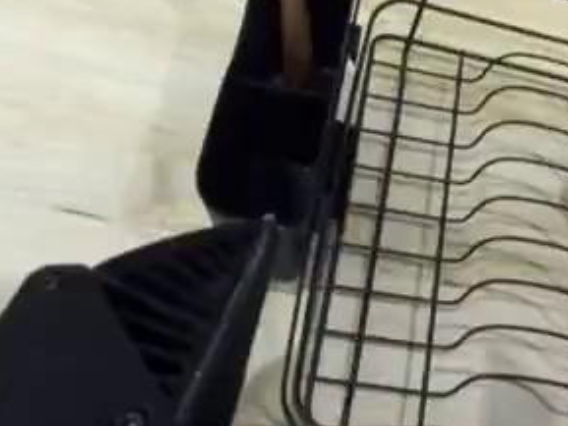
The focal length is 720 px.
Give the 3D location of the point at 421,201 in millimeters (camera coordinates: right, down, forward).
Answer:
(92, -8, 477)

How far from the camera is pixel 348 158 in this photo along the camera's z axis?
0.473 meters

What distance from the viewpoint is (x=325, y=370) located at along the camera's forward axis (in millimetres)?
432

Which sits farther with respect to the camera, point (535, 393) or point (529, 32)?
point (529, 32)

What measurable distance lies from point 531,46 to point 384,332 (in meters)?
0.258

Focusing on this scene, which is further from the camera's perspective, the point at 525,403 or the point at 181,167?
the point at 181,167

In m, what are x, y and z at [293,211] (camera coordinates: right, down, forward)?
(0.007, -0.001, 0.452)

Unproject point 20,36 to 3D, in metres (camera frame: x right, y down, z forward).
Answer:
(-0.165, -0.115, 0.498)

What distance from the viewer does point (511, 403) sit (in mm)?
431

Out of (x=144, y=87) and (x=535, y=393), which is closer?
(x=535, y=393)

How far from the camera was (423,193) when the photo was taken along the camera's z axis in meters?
0.479

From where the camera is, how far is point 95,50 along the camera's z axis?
49.9cm

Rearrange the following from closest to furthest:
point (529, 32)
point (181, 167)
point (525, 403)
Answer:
point (525, 403) < point (181, 167) < point (529, 32)

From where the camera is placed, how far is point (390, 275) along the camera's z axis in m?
0.455

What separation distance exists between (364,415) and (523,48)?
0.301 metres

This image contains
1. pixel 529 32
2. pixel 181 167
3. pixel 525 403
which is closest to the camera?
pixel 525 403

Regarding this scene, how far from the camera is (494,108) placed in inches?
20.04

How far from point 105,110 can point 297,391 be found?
0.215 m

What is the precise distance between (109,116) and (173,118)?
0.039 m

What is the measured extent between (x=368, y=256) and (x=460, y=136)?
4.53 inches

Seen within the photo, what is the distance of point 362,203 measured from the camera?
471 mm

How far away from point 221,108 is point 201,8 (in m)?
0.189

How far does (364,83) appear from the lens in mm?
497
